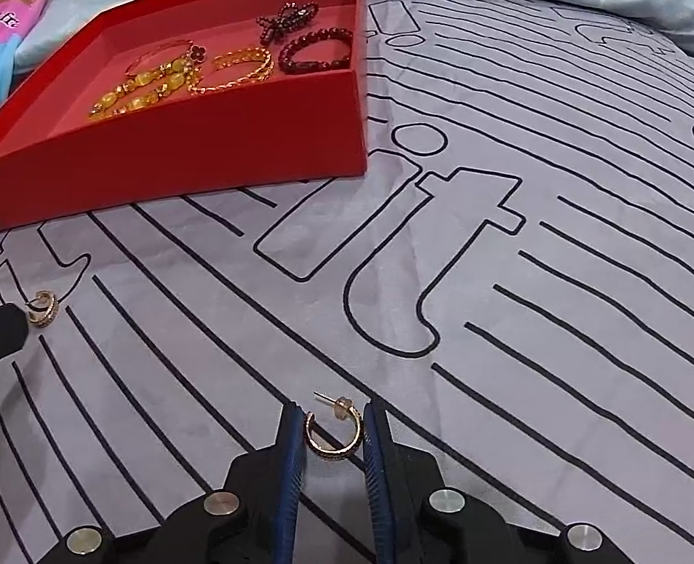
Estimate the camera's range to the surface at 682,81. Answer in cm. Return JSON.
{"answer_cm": 23.2}
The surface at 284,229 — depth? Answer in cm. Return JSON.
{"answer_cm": 17.7}
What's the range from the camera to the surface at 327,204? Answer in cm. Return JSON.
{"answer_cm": 18.2}
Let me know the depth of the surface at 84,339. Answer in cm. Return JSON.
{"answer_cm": 16.0}
